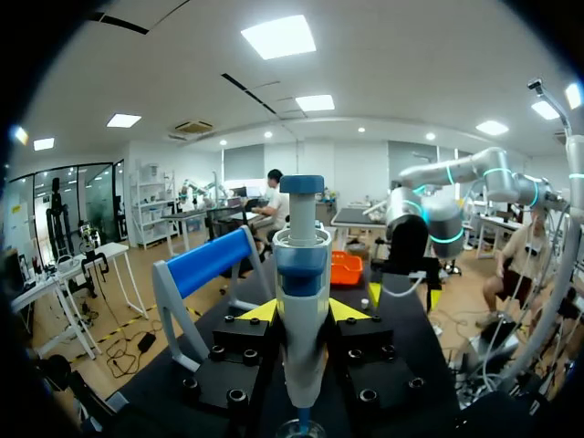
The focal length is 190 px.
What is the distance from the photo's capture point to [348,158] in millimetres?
5181

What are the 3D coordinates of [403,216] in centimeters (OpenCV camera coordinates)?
(18.7, -1.8, 31.4)

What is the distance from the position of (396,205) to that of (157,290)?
523 mm

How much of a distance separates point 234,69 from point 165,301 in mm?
2555

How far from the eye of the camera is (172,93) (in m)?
1.825

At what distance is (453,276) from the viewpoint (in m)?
2.044

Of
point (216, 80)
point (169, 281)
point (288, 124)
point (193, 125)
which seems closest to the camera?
point (169, 281)

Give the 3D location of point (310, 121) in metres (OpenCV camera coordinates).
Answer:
(0.230, -2.233, 3.694)

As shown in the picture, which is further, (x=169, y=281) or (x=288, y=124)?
(x=288, y=124)

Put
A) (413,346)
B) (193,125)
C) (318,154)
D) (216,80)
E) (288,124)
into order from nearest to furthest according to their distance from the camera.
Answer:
(413,346), (216,80), (193,125), (288,124), (318,154)

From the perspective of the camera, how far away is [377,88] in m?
2.184

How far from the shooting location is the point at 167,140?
3.858m

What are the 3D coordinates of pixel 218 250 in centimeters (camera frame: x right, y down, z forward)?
(-17.2, 5.0, 38.2)

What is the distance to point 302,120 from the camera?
3711 mm

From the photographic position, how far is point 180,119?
9.412 feet

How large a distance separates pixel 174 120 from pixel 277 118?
7.271 ft

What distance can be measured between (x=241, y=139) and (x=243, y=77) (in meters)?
3.191

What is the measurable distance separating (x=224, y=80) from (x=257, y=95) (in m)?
0.714

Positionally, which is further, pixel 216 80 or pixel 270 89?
pixel 270 89

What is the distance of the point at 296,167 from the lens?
18.356 feet

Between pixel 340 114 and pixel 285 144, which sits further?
pixel 285 144

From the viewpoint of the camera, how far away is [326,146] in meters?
5.202

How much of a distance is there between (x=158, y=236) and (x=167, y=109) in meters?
2.847
